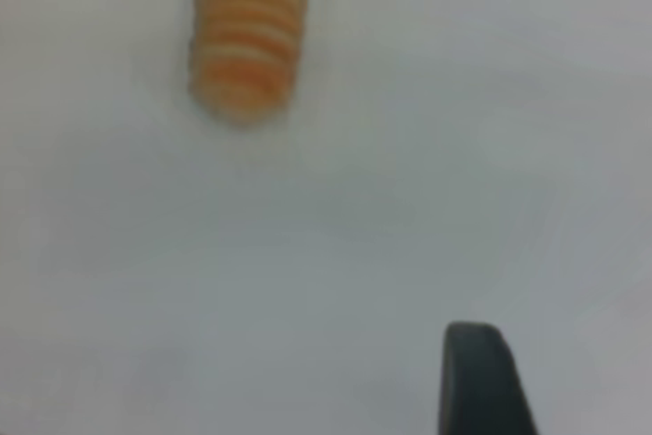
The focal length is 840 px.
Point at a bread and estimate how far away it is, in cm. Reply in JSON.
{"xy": [249, 3], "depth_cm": 46.4}
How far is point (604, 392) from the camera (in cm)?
42.0
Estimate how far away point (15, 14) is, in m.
0.510
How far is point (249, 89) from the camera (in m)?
0.448
